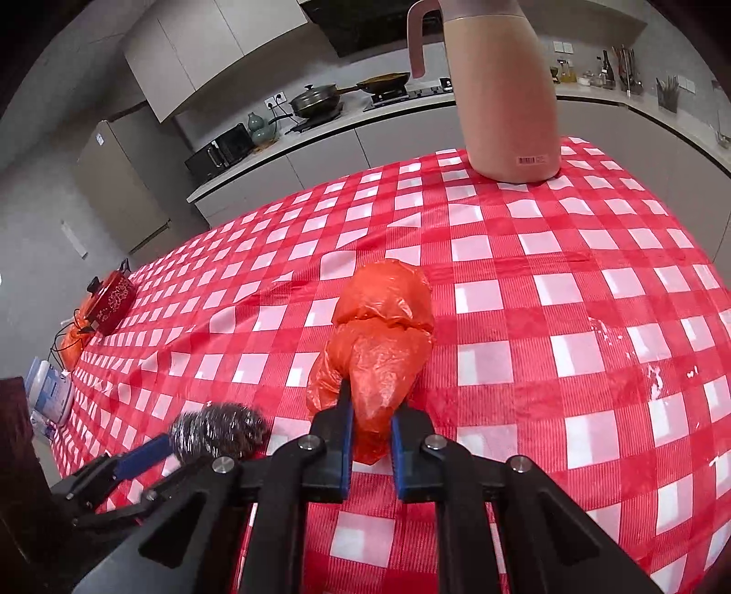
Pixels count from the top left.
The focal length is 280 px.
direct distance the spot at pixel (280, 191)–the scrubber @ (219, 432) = 173.1 centimeters.
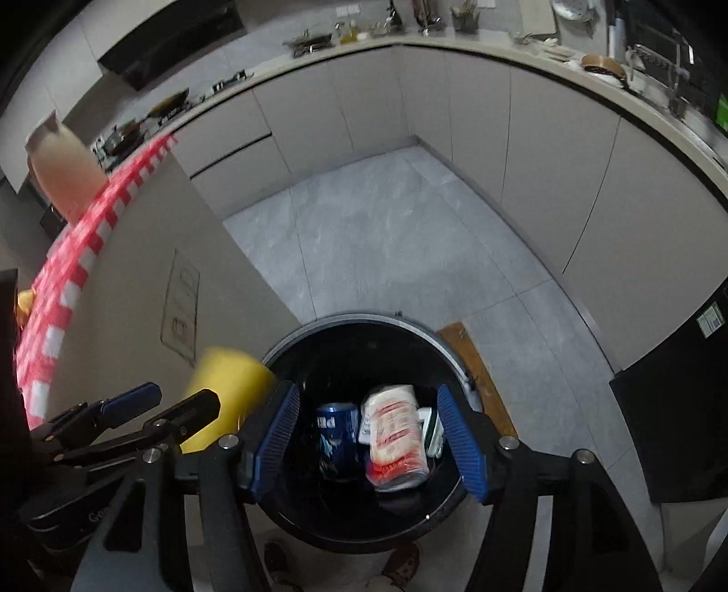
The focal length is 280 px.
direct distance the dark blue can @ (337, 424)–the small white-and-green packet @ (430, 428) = 11.0 centimeters.
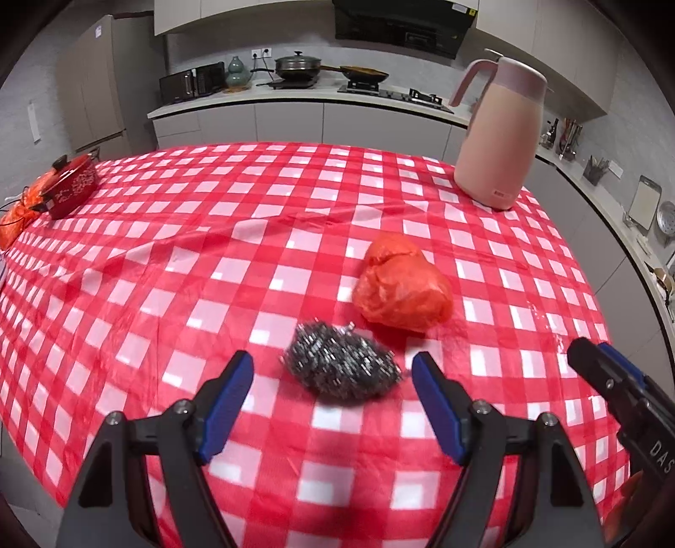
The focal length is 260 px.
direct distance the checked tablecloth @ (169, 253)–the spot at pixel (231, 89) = 183.4 centimeters.
